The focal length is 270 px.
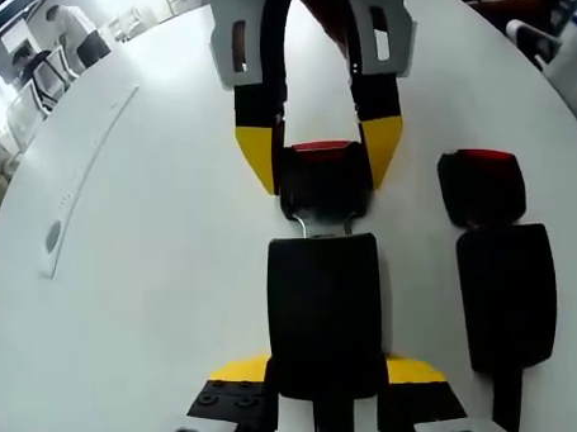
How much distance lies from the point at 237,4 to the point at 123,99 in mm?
312

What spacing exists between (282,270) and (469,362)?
109 mm

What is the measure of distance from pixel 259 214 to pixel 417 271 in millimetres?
99

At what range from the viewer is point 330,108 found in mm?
199

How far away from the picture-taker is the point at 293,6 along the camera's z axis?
13.49 inches

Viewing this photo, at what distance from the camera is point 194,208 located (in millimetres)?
181

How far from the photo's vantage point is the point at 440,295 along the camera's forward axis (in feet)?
0.394

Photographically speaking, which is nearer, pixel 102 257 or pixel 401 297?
pixel 401 297

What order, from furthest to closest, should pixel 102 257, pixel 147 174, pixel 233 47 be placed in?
pixel 147 174
pixel 102 257
pixel 233 47

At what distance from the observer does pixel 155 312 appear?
0.499 ft

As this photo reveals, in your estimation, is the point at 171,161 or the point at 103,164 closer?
the point at 171,161

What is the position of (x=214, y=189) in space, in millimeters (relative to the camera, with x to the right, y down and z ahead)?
(-52, -19, 185)

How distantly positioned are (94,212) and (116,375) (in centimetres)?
15.2

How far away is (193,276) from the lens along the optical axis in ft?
0.517

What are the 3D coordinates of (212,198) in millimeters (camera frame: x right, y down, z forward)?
(-53, -12, 182)

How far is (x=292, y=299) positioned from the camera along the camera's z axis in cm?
10.8

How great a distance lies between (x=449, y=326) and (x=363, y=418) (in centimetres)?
6.5

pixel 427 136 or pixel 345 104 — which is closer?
pixel 427 136

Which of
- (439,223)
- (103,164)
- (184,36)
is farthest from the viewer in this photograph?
(184,36)

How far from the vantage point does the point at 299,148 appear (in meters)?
0.155

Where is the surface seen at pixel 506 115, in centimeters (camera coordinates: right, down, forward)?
(18.4, -9.1, 16.3)

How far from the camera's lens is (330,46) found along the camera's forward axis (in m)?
0.250

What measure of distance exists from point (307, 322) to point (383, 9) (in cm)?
14.4
